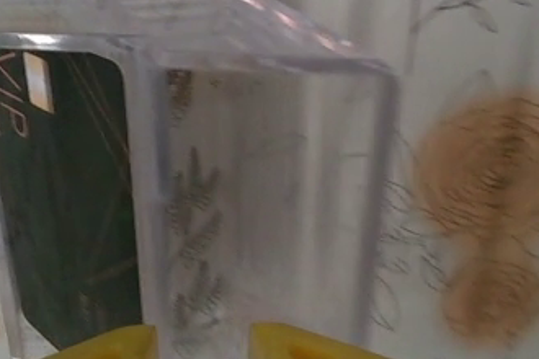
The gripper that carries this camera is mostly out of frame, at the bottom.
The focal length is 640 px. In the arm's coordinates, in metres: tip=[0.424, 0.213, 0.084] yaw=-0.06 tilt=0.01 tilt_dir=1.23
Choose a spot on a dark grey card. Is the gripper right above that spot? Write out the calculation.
Dark grey card: at (61, 209)
Going straight down, the gripper lands at: (197, 137)
Offset right in the picture ≈ -0.027 m
Offset up in the picture ≈ 0.002 m
Picture right, in the arm's axes = (cos(yaw), sin(yaw)) = (cos(-0.06), sin(-0.06)) = (0.998, -0.060)
Picture up, in the arm's axes = (-sin(yaw), cos(yaw)) = (0.060, 0.998)
Move = offset right × picture right + offset up × picture up = -0.027 × (0.998, -0.060) + 0.002 × (0.060, 0.998) = (-0.027, 0.004) m
New position = tip + move = (0.424, 0.213) + (-0.027, 0.004) = (0.397, 0.217) m
Distance to move = √((-0.027)² + 0.004²) = 0.027 m
Lined up (within 0.02 m)? 0.027 ≥ 0.02, so no
